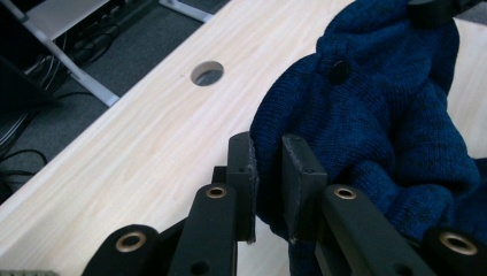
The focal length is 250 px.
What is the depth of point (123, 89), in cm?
153.2
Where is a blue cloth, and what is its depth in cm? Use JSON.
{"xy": [357, 98], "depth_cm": 11.2}
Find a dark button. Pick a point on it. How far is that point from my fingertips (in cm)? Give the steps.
Where the fingertips would meet: at (264, 154), depth ≈ 11.4 cm
Dark button: at (340, 71), depth ≈ 10.9 cm
Ahead = object depth - fingertip depth = 10.9 - 11.4 = -0.5 cm
Right of the fingertips ≈ 3.3 cm
Down from the fingertips ≈ -3.7 cm
Distance = sqrt(ahead^2 + right^2 + down^2) = sqrt((-0.5)^2 + 3.3^2 + (-3.7)^2) = 5.0 cm
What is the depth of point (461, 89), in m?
0.285
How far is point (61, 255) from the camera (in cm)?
27.0
